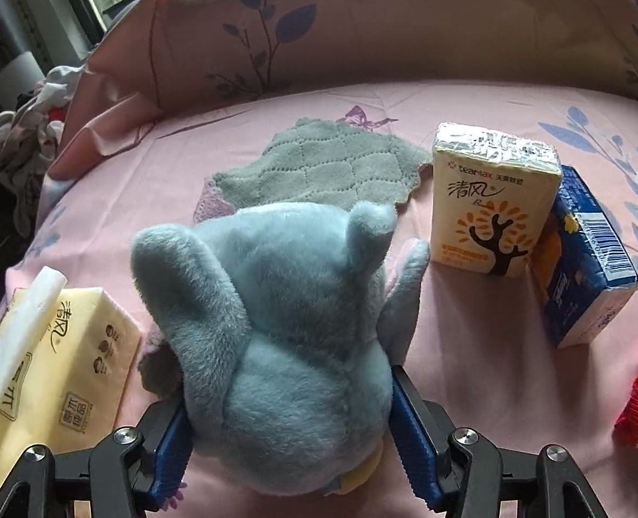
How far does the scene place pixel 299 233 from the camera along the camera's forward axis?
0.282ft

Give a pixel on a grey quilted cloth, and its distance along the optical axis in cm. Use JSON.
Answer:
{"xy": [326, 169], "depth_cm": 22.4}

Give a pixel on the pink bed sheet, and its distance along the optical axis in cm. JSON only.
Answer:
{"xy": [514, 392], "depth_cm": 11.6}

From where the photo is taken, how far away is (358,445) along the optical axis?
8.4 centimetres

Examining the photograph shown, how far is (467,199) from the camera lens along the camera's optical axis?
0.122m

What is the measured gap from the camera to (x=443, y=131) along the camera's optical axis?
118mm

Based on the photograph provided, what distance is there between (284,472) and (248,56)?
1.379ft

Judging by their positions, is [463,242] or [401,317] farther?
[463,242]

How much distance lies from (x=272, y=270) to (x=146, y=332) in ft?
0.408

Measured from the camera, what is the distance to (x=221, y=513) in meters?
0.104

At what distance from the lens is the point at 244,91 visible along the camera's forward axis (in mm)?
368

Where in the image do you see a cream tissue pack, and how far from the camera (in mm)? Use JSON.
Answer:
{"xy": [493, 202], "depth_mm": 117}

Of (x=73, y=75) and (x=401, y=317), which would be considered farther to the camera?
(x=73, y=75)

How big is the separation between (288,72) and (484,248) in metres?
0.331

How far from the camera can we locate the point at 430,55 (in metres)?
0.317

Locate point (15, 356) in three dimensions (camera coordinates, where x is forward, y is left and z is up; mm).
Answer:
(102, 142, -43)

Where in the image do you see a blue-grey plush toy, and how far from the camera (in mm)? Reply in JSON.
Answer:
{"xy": [288, 347], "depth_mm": 83}

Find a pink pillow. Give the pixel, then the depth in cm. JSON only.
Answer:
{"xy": [407, 13], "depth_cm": 29.4}

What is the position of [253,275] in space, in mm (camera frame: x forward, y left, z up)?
(84, 17, -4)

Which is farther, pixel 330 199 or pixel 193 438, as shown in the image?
pixel 330 199

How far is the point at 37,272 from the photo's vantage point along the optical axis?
218 millimetres
